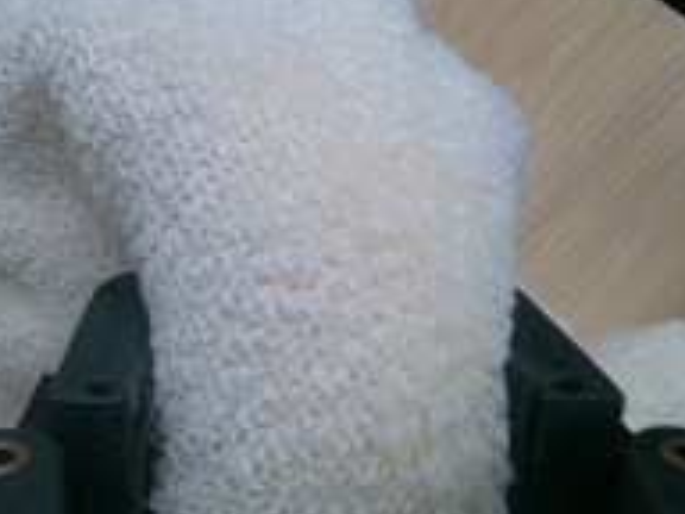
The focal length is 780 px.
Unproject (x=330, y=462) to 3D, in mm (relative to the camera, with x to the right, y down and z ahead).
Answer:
(-1, 20, 74)

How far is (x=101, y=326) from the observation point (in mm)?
84

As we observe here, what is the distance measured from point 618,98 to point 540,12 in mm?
57

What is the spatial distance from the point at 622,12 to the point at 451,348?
1.214 feet

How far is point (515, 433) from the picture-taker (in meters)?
0.081

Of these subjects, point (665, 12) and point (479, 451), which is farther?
point (665, 12)

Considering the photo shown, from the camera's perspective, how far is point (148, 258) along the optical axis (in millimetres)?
83

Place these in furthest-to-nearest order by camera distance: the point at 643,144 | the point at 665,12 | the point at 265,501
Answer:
1. the point at 665,12
2. the point at 643,144
3. the point at 265,501

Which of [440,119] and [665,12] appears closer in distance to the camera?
[440,119]

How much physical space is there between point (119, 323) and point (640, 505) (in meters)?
0.055

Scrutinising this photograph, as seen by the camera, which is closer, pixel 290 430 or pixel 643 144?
pixel 290 430

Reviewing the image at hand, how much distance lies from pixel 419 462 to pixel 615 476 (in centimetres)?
1.9

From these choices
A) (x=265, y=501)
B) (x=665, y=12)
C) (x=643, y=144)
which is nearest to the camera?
(x=265, y=501)

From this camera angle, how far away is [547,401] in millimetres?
78

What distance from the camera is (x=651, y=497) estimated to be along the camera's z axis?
0.229ft

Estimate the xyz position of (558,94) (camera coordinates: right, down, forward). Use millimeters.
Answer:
(93, -71, 363)

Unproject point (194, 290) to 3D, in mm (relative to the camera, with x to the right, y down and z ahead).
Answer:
(-16, 4, 79)

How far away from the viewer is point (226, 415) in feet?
0.250

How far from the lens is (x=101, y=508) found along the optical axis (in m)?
0.072

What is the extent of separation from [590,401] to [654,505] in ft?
0.039

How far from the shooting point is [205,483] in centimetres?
7.5

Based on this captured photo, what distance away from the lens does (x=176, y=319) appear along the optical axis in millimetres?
80

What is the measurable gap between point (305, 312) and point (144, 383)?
0.72 inches
